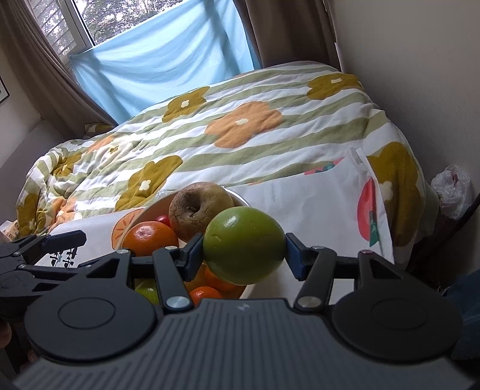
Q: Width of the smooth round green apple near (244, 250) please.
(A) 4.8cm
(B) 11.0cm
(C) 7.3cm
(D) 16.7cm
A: A
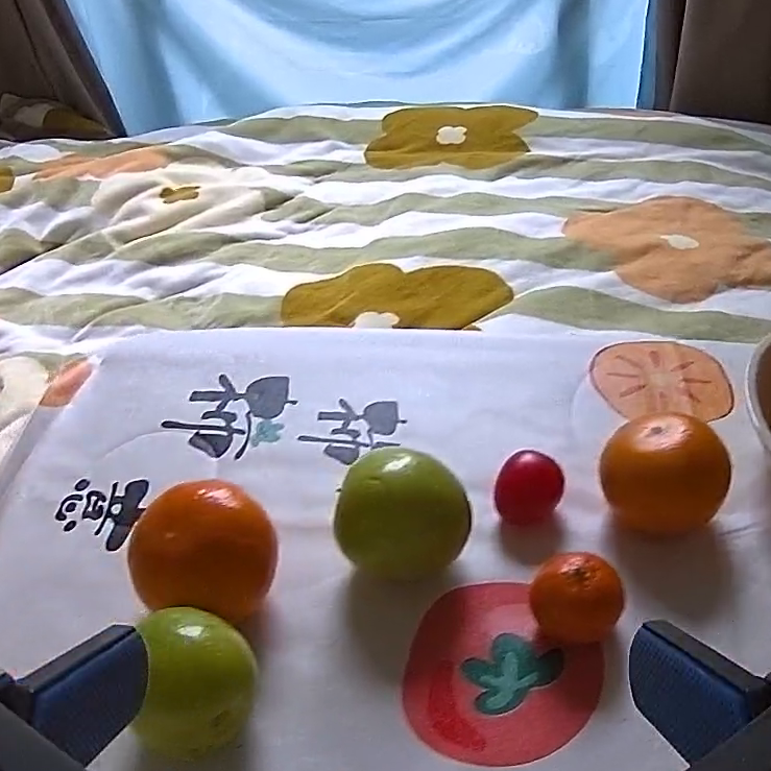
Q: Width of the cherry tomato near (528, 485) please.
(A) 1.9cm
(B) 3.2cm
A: B
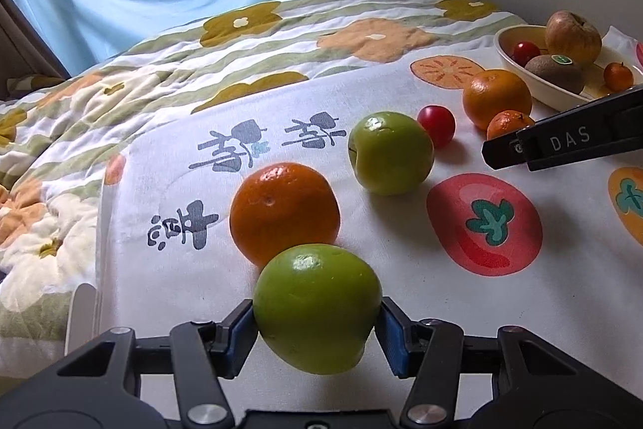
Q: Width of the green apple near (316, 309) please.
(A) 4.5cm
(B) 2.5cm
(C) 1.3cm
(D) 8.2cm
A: A
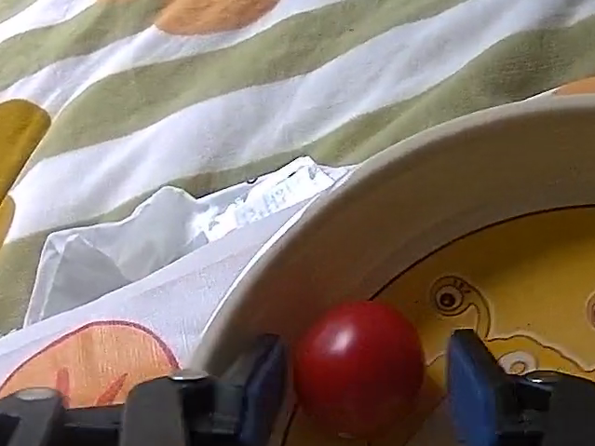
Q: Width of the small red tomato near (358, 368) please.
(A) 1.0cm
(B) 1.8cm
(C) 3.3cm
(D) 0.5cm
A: C
